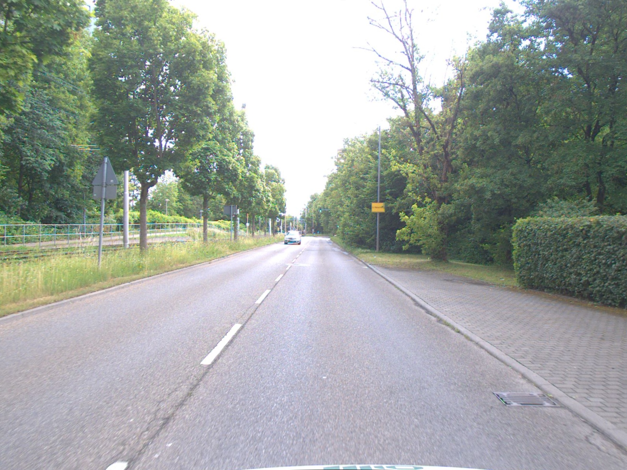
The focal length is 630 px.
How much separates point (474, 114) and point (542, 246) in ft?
36.0

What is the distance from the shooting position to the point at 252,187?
48341mm

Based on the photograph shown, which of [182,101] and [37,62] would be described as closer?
[37,62]

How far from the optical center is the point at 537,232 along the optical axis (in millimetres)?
16265

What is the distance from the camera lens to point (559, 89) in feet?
70.8

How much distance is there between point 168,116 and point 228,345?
1440 centimetres

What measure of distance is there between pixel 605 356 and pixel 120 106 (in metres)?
18.2

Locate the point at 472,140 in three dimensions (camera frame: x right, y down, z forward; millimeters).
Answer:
(6017, -3409, 23649)

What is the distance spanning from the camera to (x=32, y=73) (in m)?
11.3

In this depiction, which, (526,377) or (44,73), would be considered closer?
(526,377)

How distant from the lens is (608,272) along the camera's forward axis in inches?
514

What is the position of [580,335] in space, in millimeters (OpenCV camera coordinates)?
(4093, 1465, 9537)

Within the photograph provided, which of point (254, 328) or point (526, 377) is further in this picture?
point (254, 328)

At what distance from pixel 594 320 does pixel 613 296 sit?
2.39 meters

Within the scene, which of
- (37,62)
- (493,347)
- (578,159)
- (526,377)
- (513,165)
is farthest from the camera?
(513,165)

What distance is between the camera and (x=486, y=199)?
23576mm

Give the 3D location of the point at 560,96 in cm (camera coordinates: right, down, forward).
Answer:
(827, -444, 2086)

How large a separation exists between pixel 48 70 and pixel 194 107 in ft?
31.6

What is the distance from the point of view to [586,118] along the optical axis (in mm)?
21559

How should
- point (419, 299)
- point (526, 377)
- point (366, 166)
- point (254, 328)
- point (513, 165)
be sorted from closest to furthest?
point (526, 377), point (254, 328), point (419, 299), point (513, 165), point (366, 166)

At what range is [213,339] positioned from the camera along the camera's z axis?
8992 mm

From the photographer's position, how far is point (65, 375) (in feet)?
21.9

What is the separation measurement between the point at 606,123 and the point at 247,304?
46.7 feet
